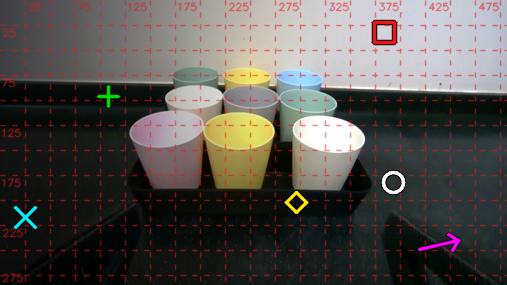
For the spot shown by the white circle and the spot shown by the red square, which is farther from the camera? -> spot shown by the red square
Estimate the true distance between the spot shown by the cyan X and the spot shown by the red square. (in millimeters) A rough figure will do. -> 574
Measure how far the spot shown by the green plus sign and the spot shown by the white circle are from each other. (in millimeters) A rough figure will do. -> 497
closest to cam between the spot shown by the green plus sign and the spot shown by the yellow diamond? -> spot shown by the yellow diamond
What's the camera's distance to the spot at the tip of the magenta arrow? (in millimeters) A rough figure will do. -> 266
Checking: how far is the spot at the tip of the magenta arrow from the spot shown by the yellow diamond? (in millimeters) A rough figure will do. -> 174
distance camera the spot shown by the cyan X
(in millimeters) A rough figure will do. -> 276
